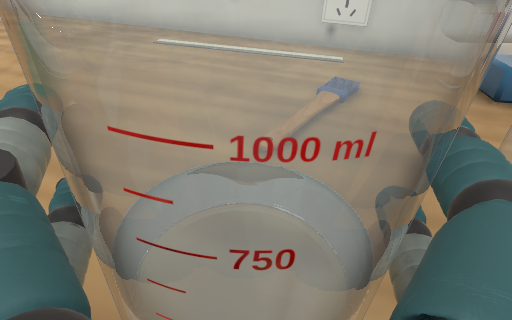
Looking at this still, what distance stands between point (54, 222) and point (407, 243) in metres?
0.114

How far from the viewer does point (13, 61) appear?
0.469 meters

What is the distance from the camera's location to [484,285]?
1.93 inches

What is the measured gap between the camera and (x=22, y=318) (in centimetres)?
4.3

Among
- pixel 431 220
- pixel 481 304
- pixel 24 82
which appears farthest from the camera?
pixel 24 82

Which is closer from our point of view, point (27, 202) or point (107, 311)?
point (27, 202)

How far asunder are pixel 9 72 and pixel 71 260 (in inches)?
17.53

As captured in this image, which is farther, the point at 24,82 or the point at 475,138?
the point at 24,82

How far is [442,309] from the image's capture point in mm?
47

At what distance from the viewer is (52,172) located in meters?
0.263

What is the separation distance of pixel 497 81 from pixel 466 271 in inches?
18.68

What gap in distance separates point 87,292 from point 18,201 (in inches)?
5.42

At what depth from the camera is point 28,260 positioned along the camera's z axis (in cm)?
5.0

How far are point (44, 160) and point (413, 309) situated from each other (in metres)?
0.087

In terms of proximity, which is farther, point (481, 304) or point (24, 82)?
point (24, 82)

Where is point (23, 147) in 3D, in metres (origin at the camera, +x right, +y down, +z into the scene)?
(-0.055, -0.003, 0.081)

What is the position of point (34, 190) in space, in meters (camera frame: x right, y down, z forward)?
(-0.052, 0.007, 0.080)

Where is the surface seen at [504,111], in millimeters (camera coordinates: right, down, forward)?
(298, -58, 411)

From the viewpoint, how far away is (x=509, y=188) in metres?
0.072

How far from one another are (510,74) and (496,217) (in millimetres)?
450

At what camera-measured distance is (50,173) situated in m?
0.262

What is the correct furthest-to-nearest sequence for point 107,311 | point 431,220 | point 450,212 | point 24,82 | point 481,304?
point 24,82 → point 431,220 → point 107,311 → point 450,212 → point 481,304

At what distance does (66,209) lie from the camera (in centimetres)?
11.5
